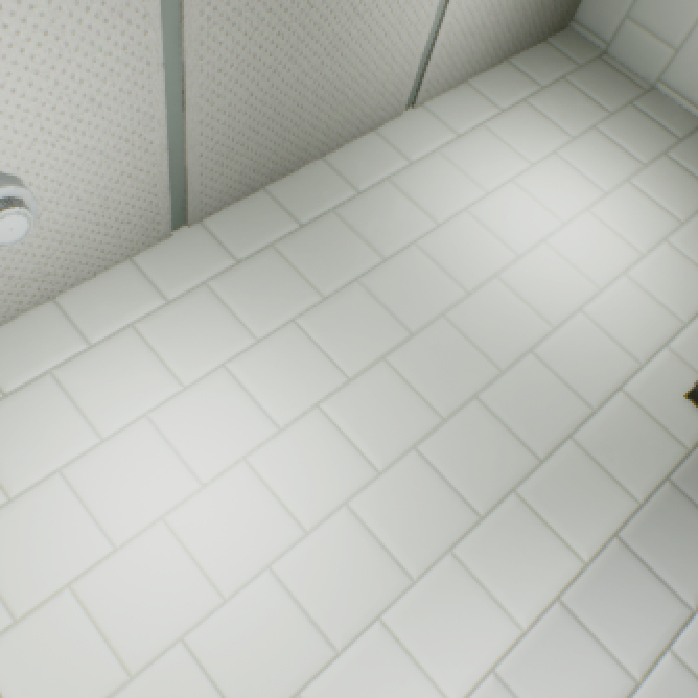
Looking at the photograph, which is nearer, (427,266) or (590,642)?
(590,642)

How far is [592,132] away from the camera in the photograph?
2.62 m

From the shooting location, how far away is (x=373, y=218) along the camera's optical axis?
218 cm

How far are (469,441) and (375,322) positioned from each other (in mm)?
435

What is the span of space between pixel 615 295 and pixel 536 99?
0.92 metres

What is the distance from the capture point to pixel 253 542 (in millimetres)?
1561

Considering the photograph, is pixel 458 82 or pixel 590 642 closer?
pixel 590 642

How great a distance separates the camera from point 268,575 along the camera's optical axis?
153 centimetres

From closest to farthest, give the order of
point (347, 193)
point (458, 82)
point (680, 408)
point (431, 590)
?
1. point (431, 590)
2. point (680, 408)
3. point (347, 193)
4. point (458, 82)

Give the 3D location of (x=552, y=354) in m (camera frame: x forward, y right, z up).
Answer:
(2.03, 0.59, -0.02)

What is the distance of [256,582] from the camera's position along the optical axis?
1.51m

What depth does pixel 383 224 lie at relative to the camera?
2.18 metres

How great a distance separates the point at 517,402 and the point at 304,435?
62cm

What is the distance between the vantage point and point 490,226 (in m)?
2.26

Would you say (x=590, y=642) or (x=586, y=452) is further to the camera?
(x=586, y=452)

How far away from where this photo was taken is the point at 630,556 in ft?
5.71

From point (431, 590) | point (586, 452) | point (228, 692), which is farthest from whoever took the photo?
point (586, 452)

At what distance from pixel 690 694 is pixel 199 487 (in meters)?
1.25

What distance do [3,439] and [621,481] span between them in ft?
5.27

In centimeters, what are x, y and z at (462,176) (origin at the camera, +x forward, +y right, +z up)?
(236, 38, 59)

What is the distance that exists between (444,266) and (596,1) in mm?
1513

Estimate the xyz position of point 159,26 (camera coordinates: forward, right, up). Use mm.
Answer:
(1429, -409, 685)

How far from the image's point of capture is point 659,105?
2791 millimetres
